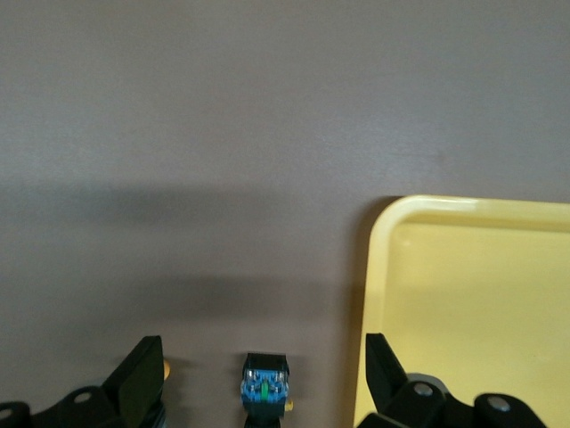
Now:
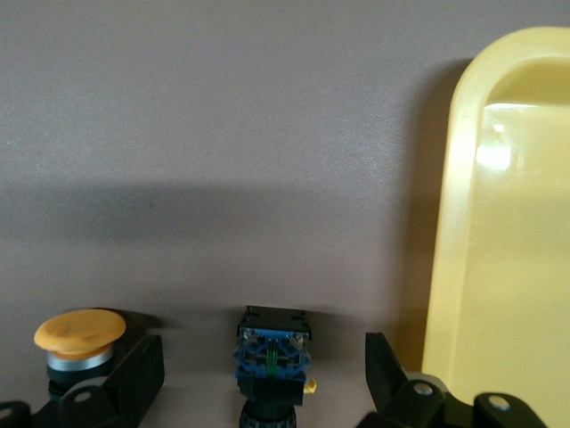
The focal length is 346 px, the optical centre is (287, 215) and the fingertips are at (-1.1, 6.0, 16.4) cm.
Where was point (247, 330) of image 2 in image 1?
[248, 370]
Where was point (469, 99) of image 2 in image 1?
[383, 228]
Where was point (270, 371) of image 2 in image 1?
[263, 397]
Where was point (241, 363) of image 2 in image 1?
[245, 392]
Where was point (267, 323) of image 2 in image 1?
[261, 365]
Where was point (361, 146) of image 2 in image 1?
[319, 252]
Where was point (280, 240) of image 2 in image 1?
[267, 310]
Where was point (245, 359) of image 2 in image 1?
[247, 390]
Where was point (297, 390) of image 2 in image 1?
[280, 409]
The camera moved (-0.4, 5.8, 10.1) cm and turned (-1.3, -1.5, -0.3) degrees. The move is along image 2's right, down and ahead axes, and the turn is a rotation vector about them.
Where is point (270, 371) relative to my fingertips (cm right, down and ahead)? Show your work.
Match in image 1: (263, 397)
Lens distortion: small
Corrected for the turn = (263, 397) rotated by (1.3, 1.5, 0.3) degrees = (271, 387)
Disparity in y = 387 − 371 = 16 px
Pixels from centre = 387 − 215 = 172 px
Depth = (focal length × move down − pixels from centre × move ahead) / disparity = (346 × 5.8 − 172 × 10.1) / 16 = (2006.8 − 1737.2) / 16 = 269.6 / 16 = 16.9 cm
Right of the camera = (x − centre x) × depth / focal length = (270 − 287) × 16.9 / 346 = -0.8 cm
Down from the camera = (y − centre y) × depth / focal length = (371 − 215) × 16.9 / 346 = 7.6 cm
From the fingertips = (right, down, depth) − fingertips = (-0.8, 7.6, 16.9) − (-1.1, 6.0, 16.4) = (0.3, 1.6, 0.5) cm
Would the fingertips close on that exact spot? maybe
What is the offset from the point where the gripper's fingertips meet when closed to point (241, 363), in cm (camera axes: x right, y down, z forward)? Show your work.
Match in image 1: (245, 392)
Lens distortion: small
Corrected for the turn = (245, 392) rotated by (1.3, 1.5, 0.3) degrees = (254, 382)
Disparity in y = 382 − 363 = 19 px
Pixels from centre = 382 − 215 = 167 px
Depth = (focal length × move down − pixels from centre × move ahead) / disparity = (346 × 5.8 − 167 × 10.1) / 19 = (2006.8 − 1686.7) / 19 = 320.1 / 19 = 16.8 cm
Right of the camera = (x − centre x) × depth / focal length = (241 − 287) × 16.8 / 346 = -2.2 cm
Down from the camera = (y − centre y) × depth / focal length = (363 − 215) × 16.8 / 346 = 7.2 cm
From the fingertips = (right, down, depth) − fingertips = (-2.2, 7.2, 16.8) − (-1.1, 6.0, 16.4) = (-1.1, 1.2, 0.4) cm
Would the fingertips close on that exact spot? maybe
